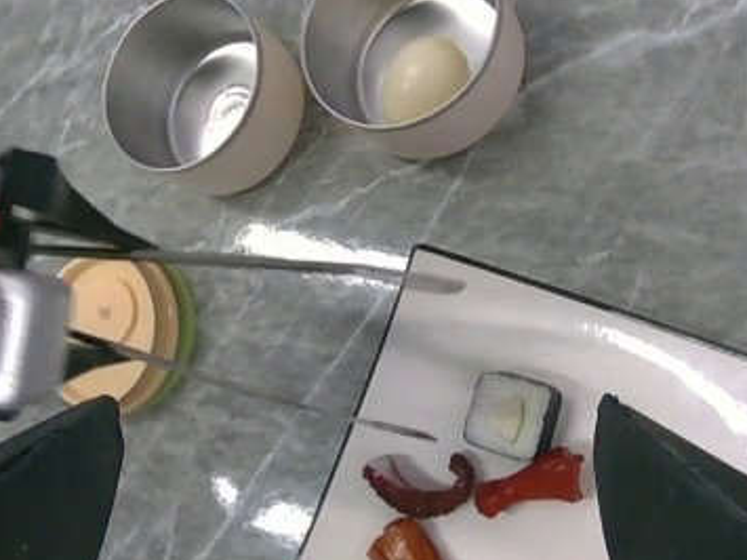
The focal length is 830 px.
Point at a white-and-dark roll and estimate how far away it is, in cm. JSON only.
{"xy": [512, 415], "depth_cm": 42.5}
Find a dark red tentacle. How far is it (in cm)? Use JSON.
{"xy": [419, 497], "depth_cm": 44.8}
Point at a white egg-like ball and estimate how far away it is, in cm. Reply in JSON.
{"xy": [424, 72], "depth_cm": 45.9}
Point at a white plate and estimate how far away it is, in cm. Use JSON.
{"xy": [682, 386], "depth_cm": 40.7}
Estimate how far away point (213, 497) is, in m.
0.53
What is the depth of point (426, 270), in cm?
46.3
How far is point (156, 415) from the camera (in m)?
0.55
